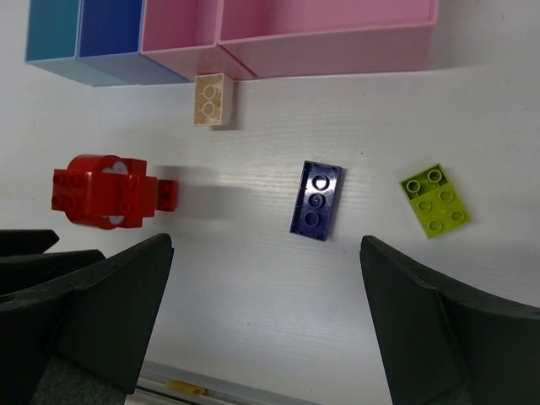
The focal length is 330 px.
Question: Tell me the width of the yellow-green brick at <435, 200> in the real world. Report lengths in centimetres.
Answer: Roughly 3.2 centimetres

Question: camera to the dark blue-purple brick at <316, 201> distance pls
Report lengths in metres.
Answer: Roughly 0.284 metres

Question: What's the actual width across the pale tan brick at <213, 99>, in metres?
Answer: Roughly 0.037 metres

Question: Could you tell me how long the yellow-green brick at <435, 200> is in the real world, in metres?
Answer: Roughly 0.047 metres

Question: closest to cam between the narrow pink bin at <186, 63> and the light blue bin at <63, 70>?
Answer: The narrow pink bin

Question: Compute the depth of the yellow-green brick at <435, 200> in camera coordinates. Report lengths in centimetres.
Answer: Roughly 23.9 centimetres

